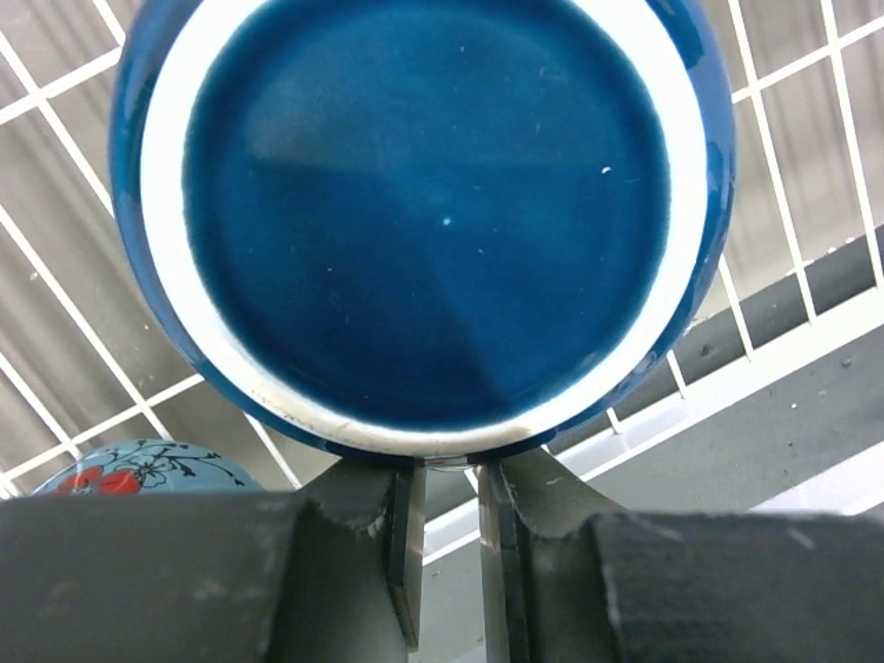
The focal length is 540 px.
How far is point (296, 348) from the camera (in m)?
0.089
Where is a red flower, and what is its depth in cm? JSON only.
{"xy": [120, 482], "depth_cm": 13.9}
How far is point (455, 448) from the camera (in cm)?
9.2
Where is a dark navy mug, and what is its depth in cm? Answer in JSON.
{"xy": [424, 227], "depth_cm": 8.4}
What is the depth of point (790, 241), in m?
0.221
